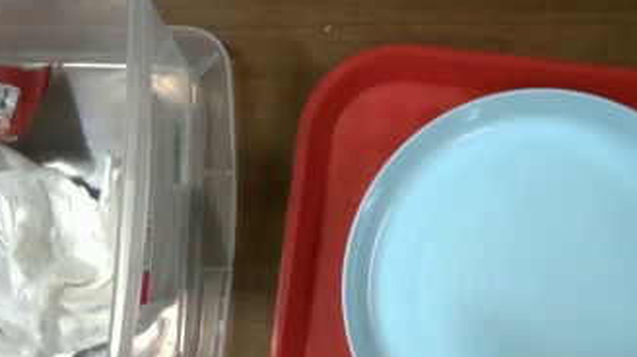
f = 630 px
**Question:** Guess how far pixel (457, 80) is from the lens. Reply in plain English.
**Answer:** Around 30.9 centimetres.

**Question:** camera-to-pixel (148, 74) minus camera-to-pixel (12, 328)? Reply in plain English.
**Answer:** I'd say -7.2 centimetres.

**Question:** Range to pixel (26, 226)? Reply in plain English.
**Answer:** Roughly 30.0 centimetres from the viewpoint.

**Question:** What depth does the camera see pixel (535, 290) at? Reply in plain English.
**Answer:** It's roughly 28.7 centimetres from the lens.

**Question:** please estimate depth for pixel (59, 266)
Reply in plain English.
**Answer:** Pixel (59, 266) sits about 29.3 centimetres away.

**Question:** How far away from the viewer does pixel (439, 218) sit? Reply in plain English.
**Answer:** Pixel (439, 218) sits about 29.8 centimetres away.

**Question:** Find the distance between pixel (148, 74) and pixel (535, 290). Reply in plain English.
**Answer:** Best guess: 19.3 centimetres.

